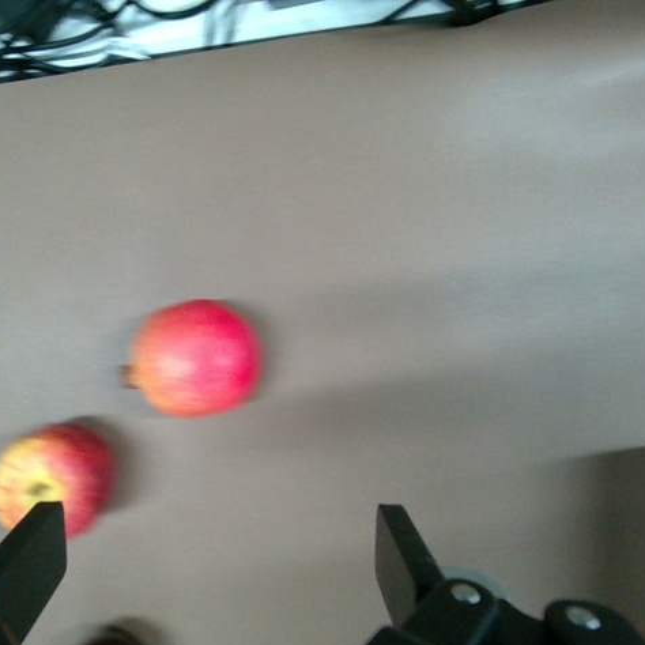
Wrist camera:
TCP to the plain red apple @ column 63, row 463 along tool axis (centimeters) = 14
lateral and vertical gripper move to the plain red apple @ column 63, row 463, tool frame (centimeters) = left 10, then down 3
